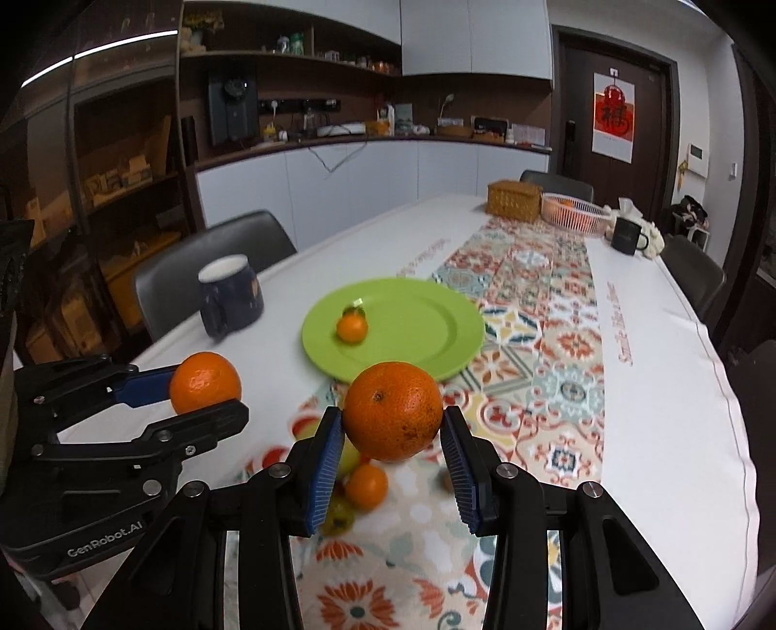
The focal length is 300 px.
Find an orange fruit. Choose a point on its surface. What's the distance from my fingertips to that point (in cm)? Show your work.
Where the fingertips would meet: pixel (394, 416), depth: about 12.9 cm
Orange fruit: pixel (392, 410), depth: about 10.6 cm
Ahead = object depth - fingertip depth = 10.6 - 12.9 = -2.3 cm
Right of the fingertips: about -0.1 cm
Down from the fingertips: about -0.9 cm
Straight-line distance = sqrt(ahead^2 + right^2 + down^2) = sqrt((-2.3)^2 + (-0.1)^2 + (-0.9)^2) = 2.5 cm
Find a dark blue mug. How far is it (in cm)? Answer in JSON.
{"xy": [233, 303], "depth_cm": 36.3}
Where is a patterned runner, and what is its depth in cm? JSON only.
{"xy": [408, 565], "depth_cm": 16.3}
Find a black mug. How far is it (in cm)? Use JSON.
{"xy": [626, 235], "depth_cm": 62.8}
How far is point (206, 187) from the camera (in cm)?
77.2
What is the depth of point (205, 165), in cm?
73.1
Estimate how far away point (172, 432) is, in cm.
8.7
